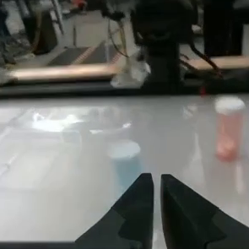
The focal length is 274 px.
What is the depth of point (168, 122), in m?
0.368
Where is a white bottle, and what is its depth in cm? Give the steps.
Position in the image: (125, 162)
Edges: (115, 168), (140, 159)
Size in the image = sqrt((140 - 115)^2 + (168 - 159)^2) = 27 px
Real size: about 2.2 cm
Distance = focal length * real size / size in the image = 274 * 2.2 / 27 = 22.3 cm
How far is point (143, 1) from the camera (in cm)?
36.7
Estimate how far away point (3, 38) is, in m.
3.831
